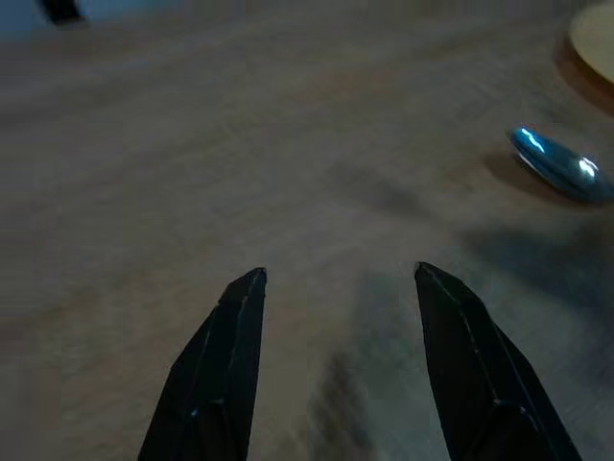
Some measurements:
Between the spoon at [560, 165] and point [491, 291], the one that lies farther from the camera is the spoon at [560, 165].
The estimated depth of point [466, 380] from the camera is 7.6 cm.
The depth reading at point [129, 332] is 17.5 cm.
